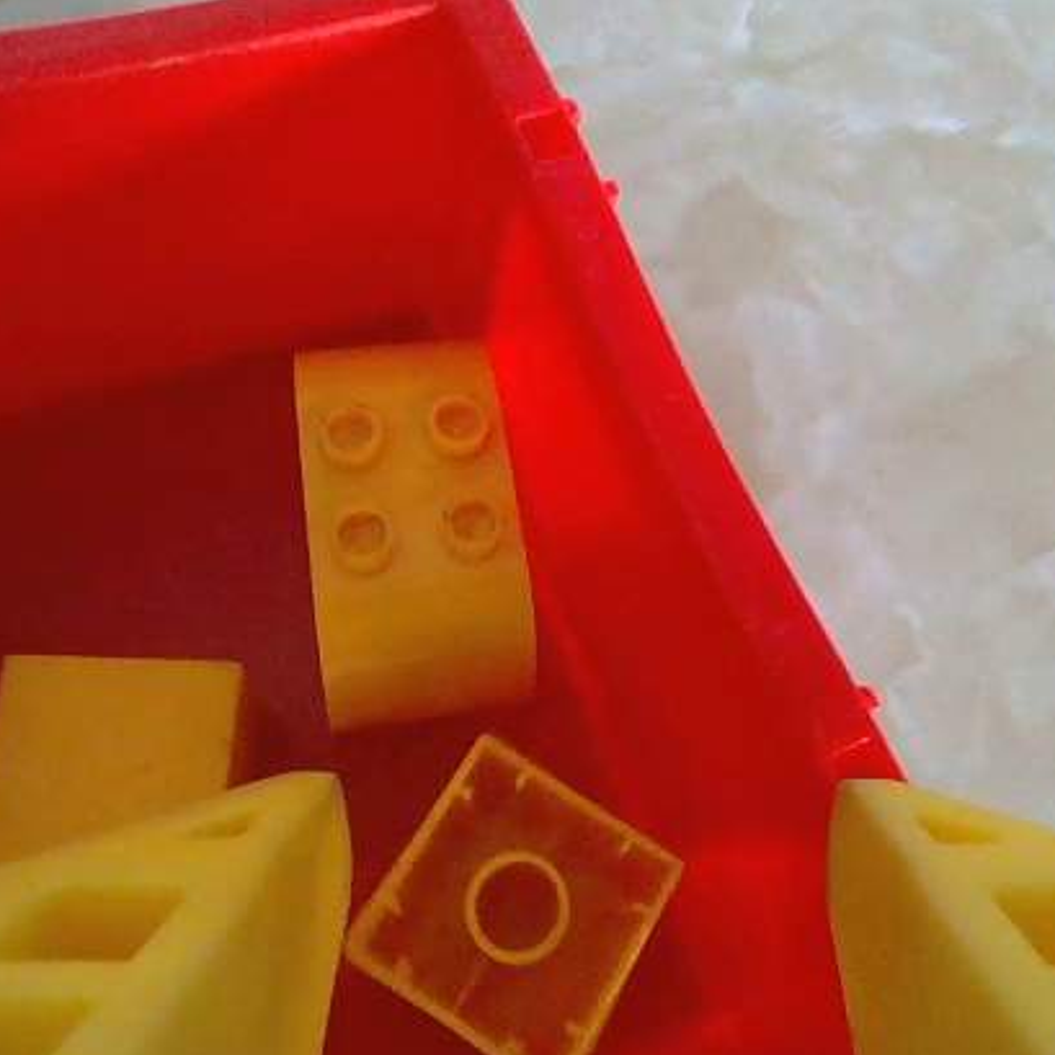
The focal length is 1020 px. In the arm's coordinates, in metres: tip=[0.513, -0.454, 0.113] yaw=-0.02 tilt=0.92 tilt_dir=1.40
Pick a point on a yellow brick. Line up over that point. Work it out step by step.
Yellow brick: at (514, 909)
Where the gripper would land: (522, 863)
Offset right in the picture ≈ -0.001 m
Offset up in the picture ≈ -0.005 m
Picture right, in the arm's axes = (cos(yaw), sin(yaw)) = (cos(-0.02), sin(-0.02)) = (1.000, -0.020)
Picture up, in the arm's axes = (-sin(yaw), cos(yaw)) = (0.020, 1.000)
Move = offset right × picture right + offset up × picture up = -0.001 × (1.000, -0.020) + (-0.005) × (0.020, 1.000) = (-0.001, -0.005) m
Target = tip + move = (0.513, -0.454) + (-0.001, -0.005) = (0.512, -0.459) m
Distance to move = √((-0.001)² + (-0.005)²) = 0.005 m
Lined up to begin with (within 0.02 m)? 0.005 < 0.02, so yes
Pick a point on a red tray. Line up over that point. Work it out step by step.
Red tray: at (664, 424)
Where the gripper would land: (522, 863)
Offset right in the picture ≈ 0.010 m
Offset up in the picture ≈ 0.047 m
Picture right, in the arm's axes = (cos(yaw), sin(yaw)) = (cos(-0.02), sin(-0.02)) = (1.000, -0.020)
Picture up, in the arm's axes = (-sin(yaw), cos(yaw)) = (0.020, 1.000)
Move = offset right × picture right + offset up × picture up = 0.010 × (1.000, -0.020) + 0.047 × (0.020, 1.000) = (0.011, 0.047) m
Target = tip + move = (0.513, -0.454) + (0.011, 0.047) = (0.524, -0.407) m
Distance to move = √(0.011² + 0.047²) = 0.048 m
Lined up to begin with (within 0.02 m)? 0.048 ≥ 0.02, so no
